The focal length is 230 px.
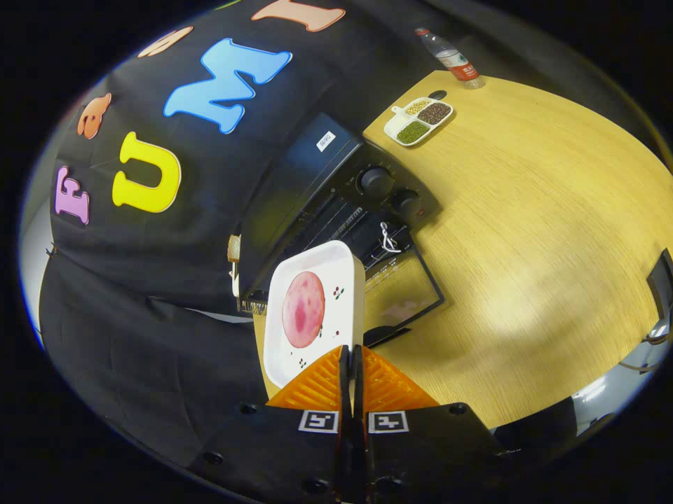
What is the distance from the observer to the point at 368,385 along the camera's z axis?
92 millimetres

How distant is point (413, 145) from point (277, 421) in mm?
539

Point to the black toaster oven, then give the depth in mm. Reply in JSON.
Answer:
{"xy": [317, 189], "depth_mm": 248}

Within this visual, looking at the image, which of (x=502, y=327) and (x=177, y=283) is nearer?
(x=502, y=327)

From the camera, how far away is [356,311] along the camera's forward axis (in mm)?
151

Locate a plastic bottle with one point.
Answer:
(451, 57)

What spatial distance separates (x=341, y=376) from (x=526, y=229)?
0.28m

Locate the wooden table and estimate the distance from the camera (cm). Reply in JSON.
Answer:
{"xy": [534, 231], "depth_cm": 20.3}

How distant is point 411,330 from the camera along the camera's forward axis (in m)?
0.32

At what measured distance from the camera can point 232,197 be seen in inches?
28.53

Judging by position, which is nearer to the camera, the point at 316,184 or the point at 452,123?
the point at 316,184

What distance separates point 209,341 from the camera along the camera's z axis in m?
0.77

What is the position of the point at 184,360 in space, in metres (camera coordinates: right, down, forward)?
(-0.621, 0.474, 0.661)

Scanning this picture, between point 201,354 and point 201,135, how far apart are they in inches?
35.35

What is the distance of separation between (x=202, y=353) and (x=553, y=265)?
1.06 m

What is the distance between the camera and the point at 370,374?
10.2 centimetres

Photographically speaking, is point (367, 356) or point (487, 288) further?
point (487, 288)

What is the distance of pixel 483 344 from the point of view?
0.22m

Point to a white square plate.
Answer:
(341,266)

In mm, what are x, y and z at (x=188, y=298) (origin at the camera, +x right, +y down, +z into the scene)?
(-801, 271, 1023)

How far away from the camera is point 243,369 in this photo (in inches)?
29.39
